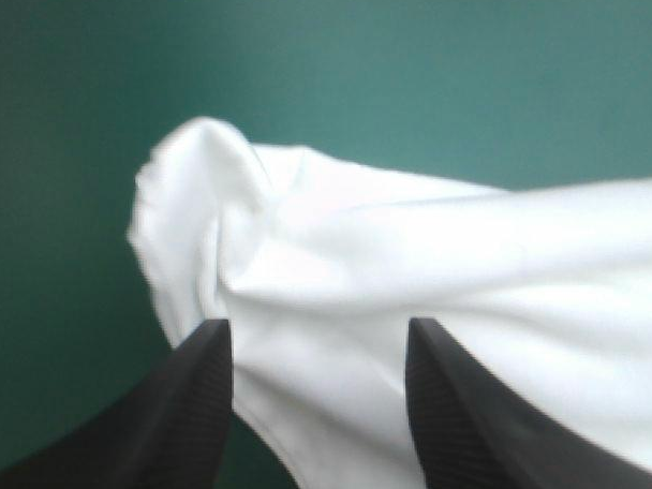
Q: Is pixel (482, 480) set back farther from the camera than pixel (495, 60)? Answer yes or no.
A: No.
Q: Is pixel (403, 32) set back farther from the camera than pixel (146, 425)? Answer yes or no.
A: Yes.
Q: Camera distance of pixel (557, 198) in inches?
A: It's 6.6 inches away.
